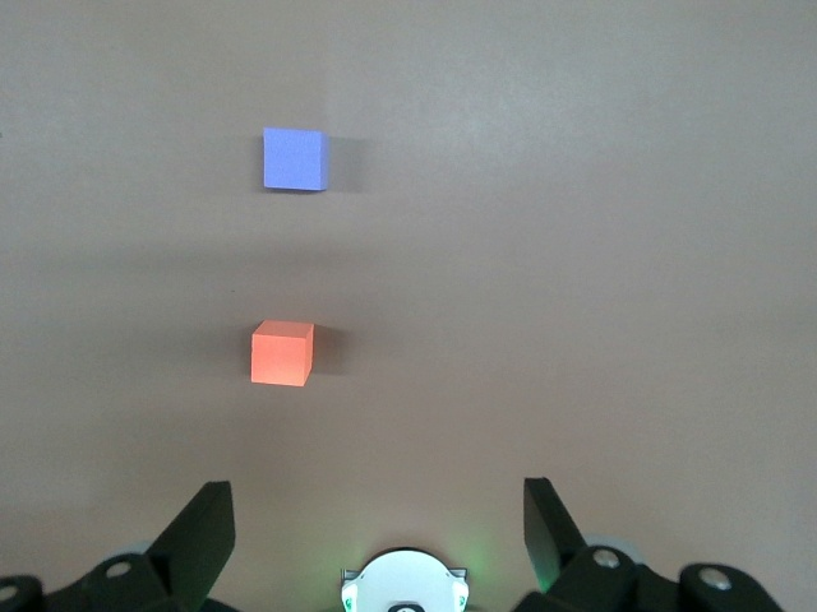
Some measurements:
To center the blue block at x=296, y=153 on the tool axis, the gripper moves 105 mm to the left and 179 mm up.
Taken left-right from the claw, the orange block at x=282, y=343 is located 134 mm to the left.
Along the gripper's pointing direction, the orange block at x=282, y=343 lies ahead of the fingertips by 406 mm.
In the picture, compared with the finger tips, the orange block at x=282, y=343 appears higher.
